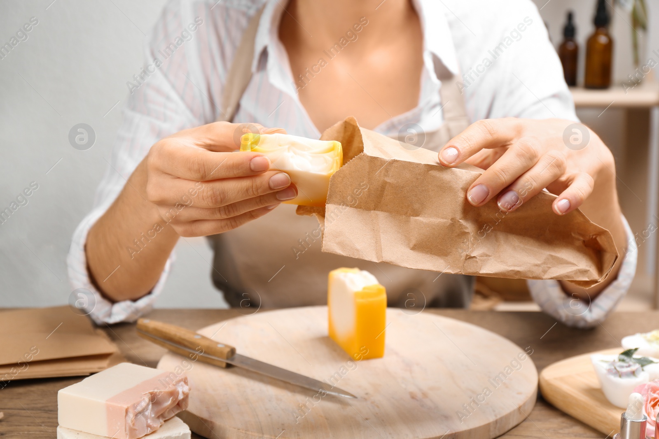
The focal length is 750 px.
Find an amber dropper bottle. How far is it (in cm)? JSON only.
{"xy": [569, 52], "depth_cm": 110.9}
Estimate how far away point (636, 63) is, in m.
1.13
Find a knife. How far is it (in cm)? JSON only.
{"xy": [222, 354], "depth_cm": 52.8}
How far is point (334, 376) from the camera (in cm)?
53.6
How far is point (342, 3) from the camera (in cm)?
72.3
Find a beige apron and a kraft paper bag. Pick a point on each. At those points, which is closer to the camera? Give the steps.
Beige apron: at (296, 240), depth ≈ 71.6 cm
Kraft paper bag: at (445, 222), depth ≈ 45.8 cm
Comparison: 45.8 < 71.6
Answer: kraft paper bag
